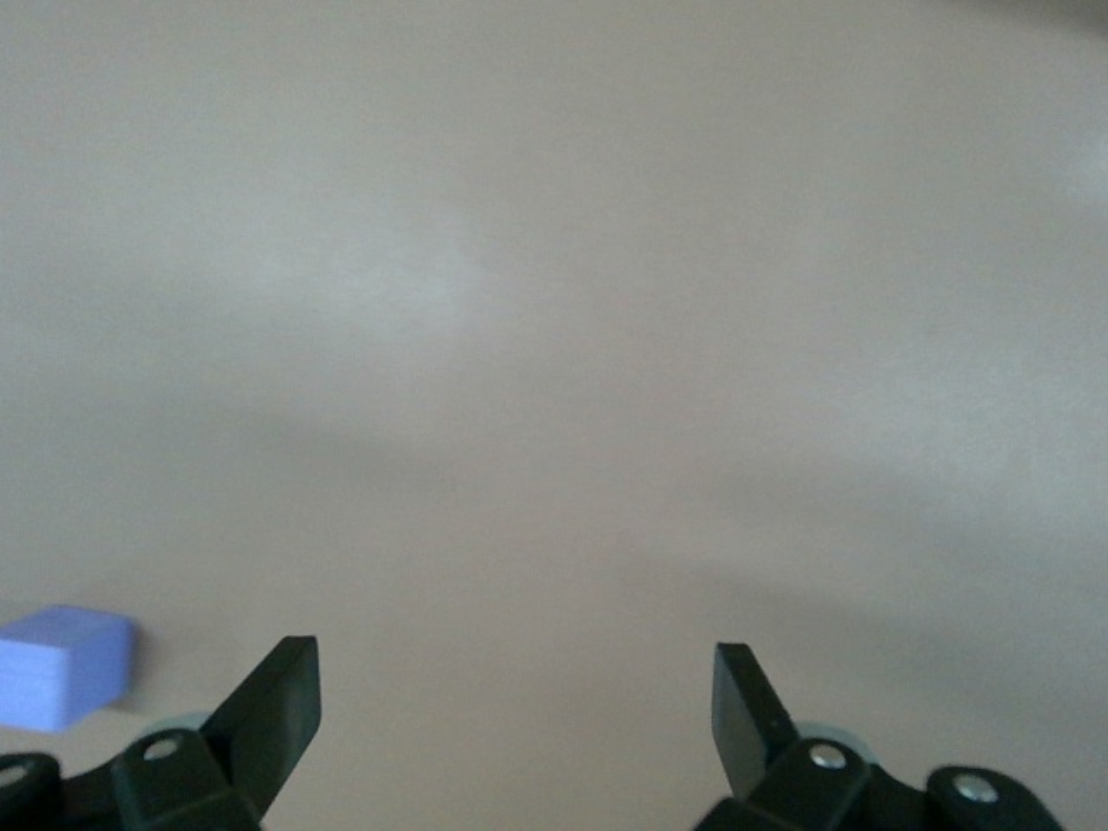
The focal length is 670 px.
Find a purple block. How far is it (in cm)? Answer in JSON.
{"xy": [61, 667], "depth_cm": 43.9}
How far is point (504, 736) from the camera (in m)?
0.469
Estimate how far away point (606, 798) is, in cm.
46.5
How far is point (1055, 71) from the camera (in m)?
0.407
